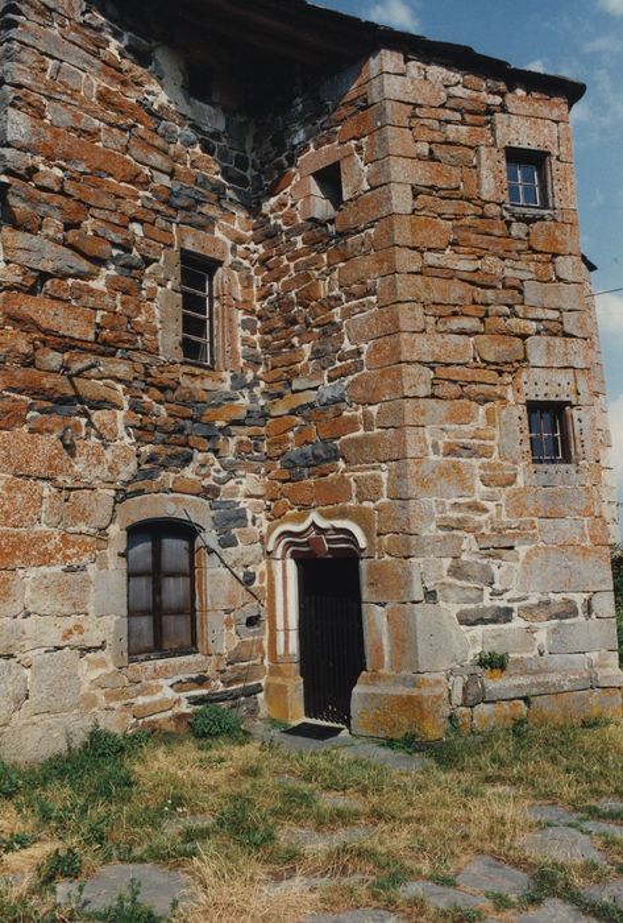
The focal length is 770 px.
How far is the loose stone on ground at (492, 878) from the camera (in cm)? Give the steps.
Edges: (462, 869), (528, 886)
Physical size ~ 34.3 cm
Apparent size = sqrt((528 - 462)**2 + (886 - 869)**2) = 68 px
Distance = focal length * physical size / apparent size = 770 * 34.3 / 68 = 388.4 cm
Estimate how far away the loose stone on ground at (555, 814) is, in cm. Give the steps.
Edges: (529, 815), (576, 815)
Physical size ~ 29.3 cm
Apparent size = 576 - 529 = 47 px
Distance = focal length * physical size / apparent size = 770 * 29.3 / 47 = 480.0 cm
